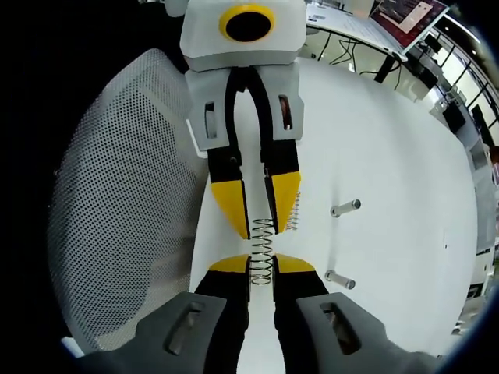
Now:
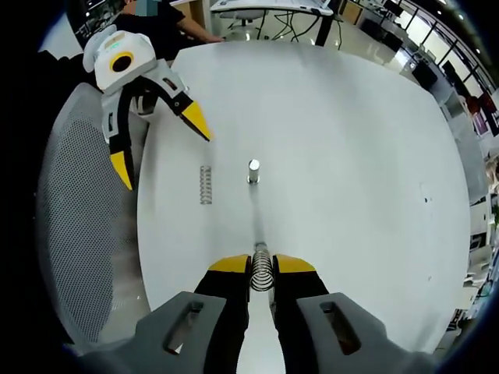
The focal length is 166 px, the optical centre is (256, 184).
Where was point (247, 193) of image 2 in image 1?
[329, 225]
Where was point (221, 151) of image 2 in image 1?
[309, 178]
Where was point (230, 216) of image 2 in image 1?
[311, 245]
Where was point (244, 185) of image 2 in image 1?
[327, 217]
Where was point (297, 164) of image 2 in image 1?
[368, 204]
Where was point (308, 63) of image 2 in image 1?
[376, 103]
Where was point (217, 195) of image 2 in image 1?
[301, 222]
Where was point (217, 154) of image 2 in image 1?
[305, 180]
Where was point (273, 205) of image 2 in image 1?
[347, 238]
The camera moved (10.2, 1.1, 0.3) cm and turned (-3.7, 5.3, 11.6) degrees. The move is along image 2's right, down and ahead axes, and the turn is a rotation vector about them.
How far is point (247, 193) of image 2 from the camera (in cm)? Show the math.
Match in image 1: (329, 225)
Lens distortion: too large to triangulate
Depth by eye ≈ 22.3 cm
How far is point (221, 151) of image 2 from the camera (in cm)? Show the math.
Match in image 1: (309, 178)
Lens distortion: small
Corrected for the turn = (309, 178) rotated by (3.7, -5.3, -11.6) degrees = (290, 159)
Parallax in x = 290 - 221 = 69 px
Pixels from centre = 290 - 256 = 34 px
Depth = (focal length * move right - pixels from centre * move ahead) / parallax = (166 * 10.2 - 34 * 0.3) / 69 = (1693.2 - 10.2) / 69 = 1683 / 69 = 24.4 cm
